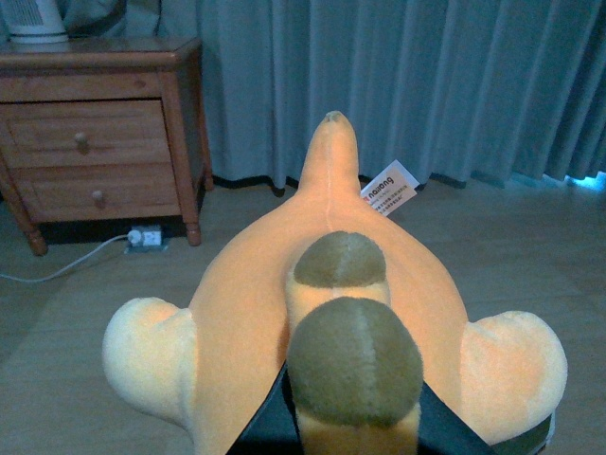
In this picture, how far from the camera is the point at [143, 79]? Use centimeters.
82 cm
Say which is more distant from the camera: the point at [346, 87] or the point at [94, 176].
the point at [346, 87]
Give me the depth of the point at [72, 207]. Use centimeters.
94 cm
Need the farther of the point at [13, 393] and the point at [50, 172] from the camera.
the point at [50, 172]
